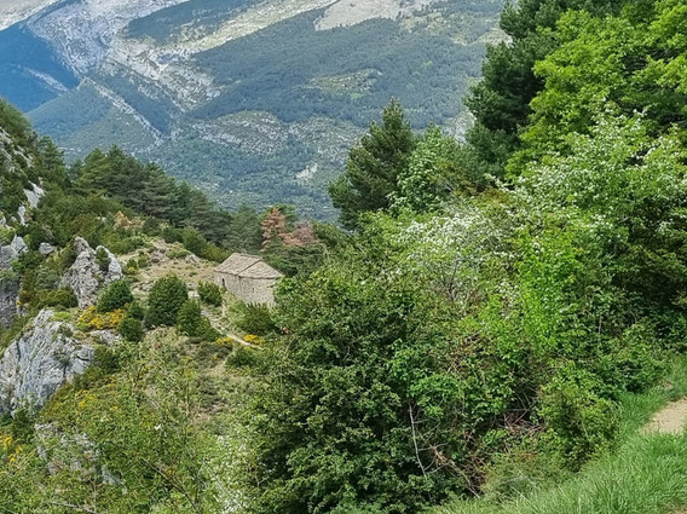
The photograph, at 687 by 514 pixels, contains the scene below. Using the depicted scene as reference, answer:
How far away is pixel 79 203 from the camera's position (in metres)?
48.0

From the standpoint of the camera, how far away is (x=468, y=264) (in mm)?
14189

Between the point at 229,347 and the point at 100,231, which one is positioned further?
the point at 100,231

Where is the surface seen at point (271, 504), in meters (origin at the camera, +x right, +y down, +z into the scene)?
(-0.99, 3.34, 9.89)

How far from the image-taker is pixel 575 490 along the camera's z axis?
22.6 feet

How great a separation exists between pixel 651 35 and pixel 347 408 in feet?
34.7

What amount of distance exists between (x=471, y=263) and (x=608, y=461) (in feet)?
22.0

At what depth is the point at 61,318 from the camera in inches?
1295

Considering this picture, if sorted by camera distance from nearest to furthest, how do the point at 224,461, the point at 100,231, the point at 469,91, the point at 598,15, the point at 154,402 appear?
the point at 154,402
the point at 224,461
the point at 598,15
the point at 469,91
the point at 100,231

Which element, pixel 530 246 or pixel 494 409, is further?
pixel 530 246

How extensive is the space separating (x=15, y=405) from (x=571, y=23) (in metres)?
23.6

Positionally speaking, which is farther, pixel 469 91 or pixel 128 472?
pixel 469 91

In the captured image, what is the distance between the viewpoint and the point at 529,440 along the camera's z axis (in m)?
9.60

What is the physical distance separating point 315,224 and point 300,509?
100 feet

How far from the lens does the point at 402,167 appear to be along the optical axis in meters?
32.4

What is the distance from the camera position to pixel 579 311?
11.4m

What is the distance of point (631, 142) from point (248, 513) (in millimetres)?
9686

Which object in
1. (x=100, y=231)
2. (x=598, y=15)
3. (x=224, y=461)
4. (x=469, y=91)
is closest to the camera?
(x=224, y=461)

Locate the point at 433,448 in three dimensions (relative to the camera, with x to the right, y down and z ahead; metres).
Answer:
(1.12, 2.46, 9.72)

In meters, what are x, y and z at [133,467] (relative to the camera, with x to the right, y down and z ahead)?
(-2.84, 2.84, 9.67)

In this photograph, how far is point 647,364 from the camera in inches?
438

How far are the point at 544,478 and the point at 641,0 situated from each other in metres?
13.2

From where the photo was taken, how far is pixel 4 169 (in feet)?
160
